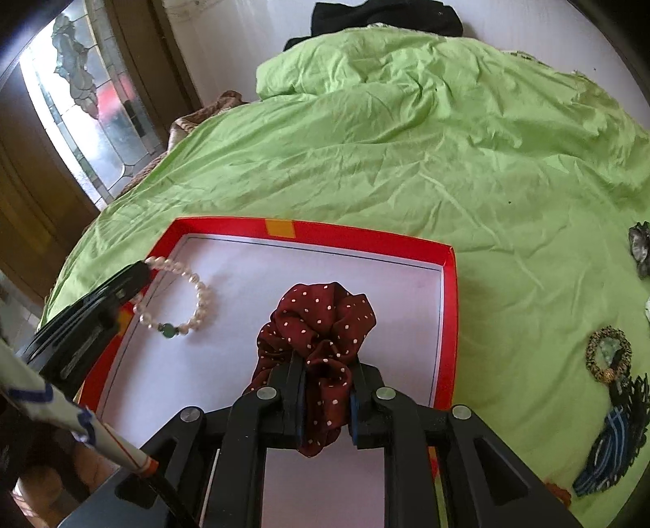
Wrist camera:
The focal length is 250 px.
Input: Work out how far point (415, 124) is from point (407, 309).
a) 62.3 centimetres
b) 30.1 centimetres
Output: b
Input: Work out how far point (477, 163) is from point (267, 268).
a) 42.9 centimetres
b) 20.3 centimetres
c) 62.4 centimetres
d) 29.5 centimetres
Output: d
Input: Work out how far point (294, 87) is from point (453, 285).
a) 48.1 centimetres
b) 23.4 centimetres
Output: a
Input: Is point (407, 309) at less than 9 centimetres from the camera?
a) Yes
b) No
Output: b
Input: From the camera, how far is point (267, 268)?
a) 20.4 centimetres
b) 39.2 centimetres
c) 5.5 centimetres
d) 10.6 centimetres
Output: a
Input: Estimate the distance from the camera to point (334, 489).
a) 7.5 centimetres
b) 10.9 centimetres
Output: b
